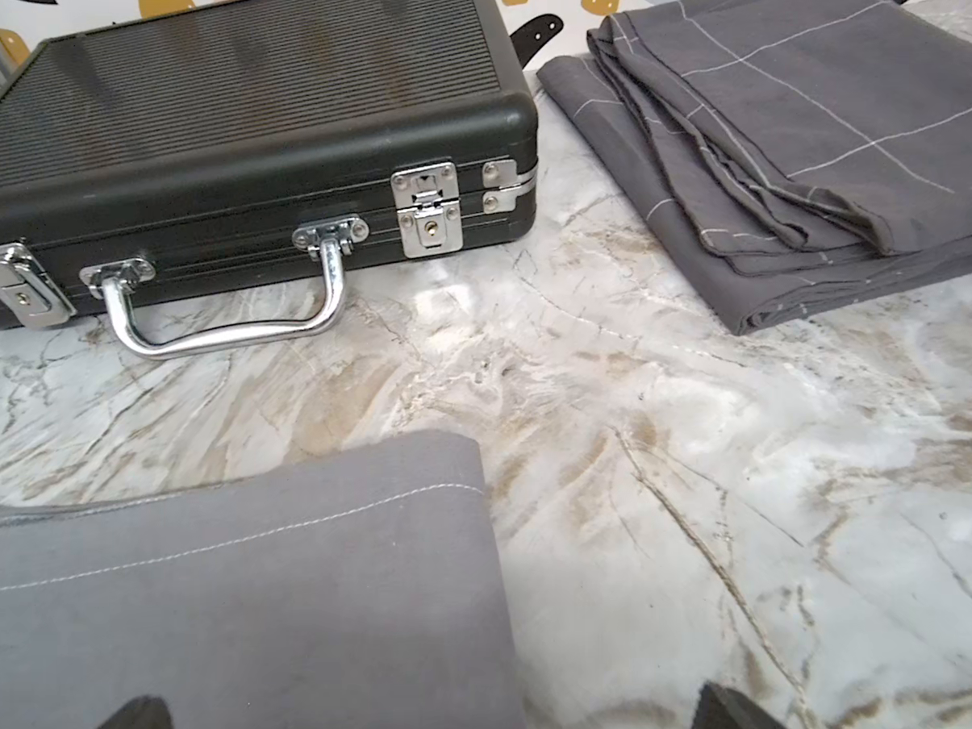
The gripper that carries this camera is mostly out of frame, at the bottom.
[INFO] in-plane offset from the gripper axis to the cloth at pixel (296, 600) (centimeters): left by 4.6, then down by 4.5
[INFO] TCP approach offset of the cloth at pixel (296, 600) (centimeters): 6.9
